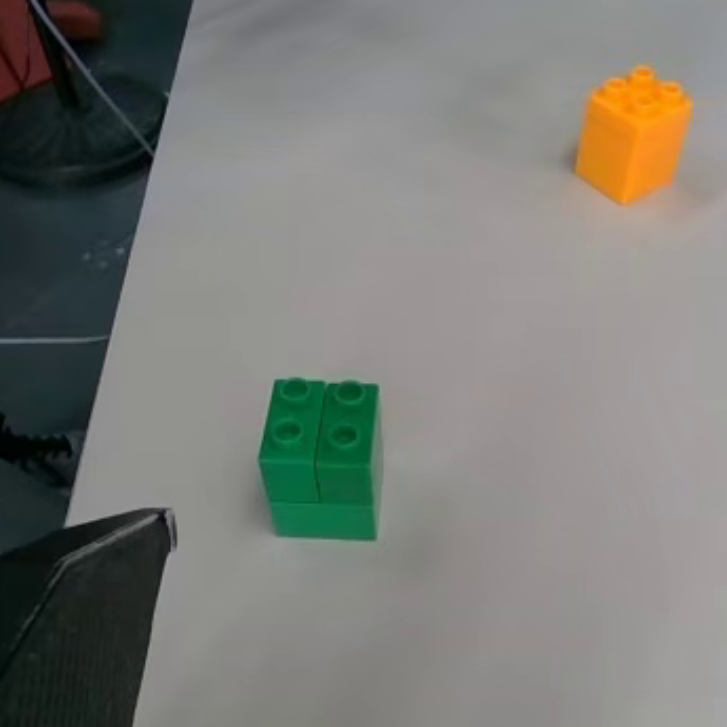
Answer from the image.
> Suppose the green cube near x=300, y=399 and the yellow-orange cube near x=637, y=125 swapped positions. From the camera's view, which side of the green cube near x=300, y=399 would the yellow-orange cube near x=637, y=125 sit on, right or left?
left
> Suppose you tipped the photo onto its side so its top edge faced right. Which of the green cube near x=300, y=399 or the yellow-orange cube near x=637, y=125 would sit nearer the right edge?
the yellow-orange cube
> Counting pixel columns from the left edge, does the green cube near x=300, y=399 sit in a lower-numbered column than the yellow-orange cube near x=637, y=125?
yes
